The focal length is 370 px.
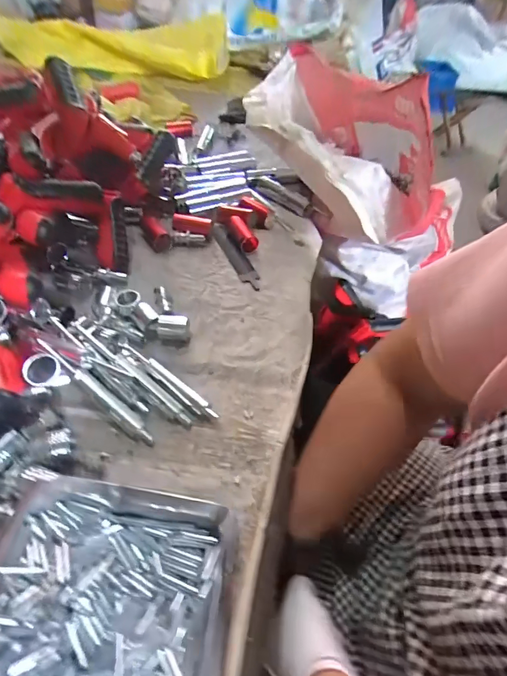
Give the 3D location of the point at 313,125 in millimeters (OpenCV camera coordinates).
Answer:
(142, -507, 888)

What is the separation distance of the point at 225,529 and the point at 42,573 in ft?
0.437

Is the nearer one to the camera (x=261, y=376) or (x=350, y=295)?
(x=261, y=376)

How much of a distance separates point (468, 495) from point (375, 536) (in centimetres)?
29.2

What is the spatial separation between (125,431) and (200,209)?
0.420 meters

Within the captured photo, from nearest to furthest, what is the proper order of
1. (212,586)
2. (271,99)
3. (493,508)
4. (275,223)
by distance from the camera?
(493,508)
(212,586)
(275,223)
(271,99)

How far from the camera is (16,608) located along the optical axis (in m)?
0.249

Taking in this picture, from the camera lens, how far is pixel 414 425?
0.345 m

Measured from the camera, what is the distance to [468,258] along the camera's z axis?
25.8 centimetres

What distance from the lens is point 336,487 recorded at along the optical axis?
0.378m

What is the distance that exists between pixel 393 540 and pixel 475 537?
0.279 metres

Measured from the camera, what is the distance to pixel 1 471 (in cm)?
32.0

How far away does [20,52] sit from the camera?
3.620 feet

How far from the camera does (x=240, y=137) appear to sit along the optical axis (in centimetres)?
93.4

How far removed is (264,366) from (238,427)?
0.083 meters

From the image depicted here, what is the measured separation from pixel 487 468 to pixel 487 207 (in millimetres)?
2242

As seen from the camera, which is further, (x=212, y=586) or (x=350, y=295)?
(x=350, y=295)

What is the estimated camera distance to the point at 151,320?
44.1 centimetres

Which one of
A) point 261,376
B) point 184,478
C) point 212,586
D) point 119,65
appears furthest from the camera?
point 119,65

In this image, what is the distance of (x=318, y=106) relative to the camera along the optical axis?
81.3 cm

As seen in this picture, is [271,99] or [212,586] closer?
[212,586]

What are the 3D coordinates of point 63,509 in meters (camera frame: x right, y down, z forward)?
(-0.152, 0.137, 0.297)

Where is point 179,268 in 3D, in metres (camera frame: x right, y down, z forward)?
(-0.109, -0.102, 0.550)
